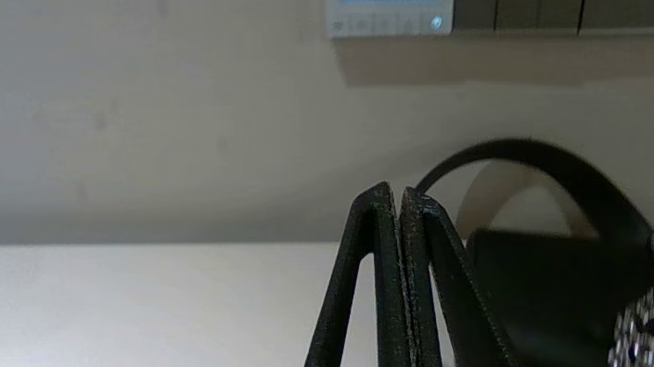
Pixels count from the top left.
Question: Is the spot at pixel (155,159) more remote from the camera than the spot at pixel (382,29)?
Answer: yes

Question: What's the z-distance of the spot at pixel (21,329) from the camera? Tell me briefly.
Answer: The spot at pixel (21,329) lies at roughly 44.1 cm from the camera.

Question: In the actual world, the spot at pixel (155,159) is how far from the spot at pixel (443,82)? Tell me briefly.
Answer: Between the spot at pixel (155,159) and the spot at pixel (443,82), the distance is 23.9 cm.

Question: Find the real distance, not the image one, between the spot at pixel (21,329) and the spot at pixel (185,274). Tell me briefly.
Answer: From the spot at pixel (21,329) to the spot at pixel (185,274) it is 12.2 cm.

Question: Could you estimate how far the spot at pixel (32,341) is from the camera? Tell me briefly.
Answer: The spot at pixel (32,341) appears at a camera distance of 43.0 cm.

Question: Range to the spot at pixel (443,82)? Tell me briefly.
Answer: In camera coordinates, the spot at pixel (443,82) has a depth of 44.9 cm.

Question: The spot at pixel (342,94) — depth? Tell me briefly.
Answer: Measured from the camera, the spot at pixel (342,94) is 46.0 cm away.

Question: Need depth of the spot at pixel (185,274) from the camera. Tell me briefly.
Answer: The estimated depth of the spot at pixel (185,274) from the camera is 47.8 cm.

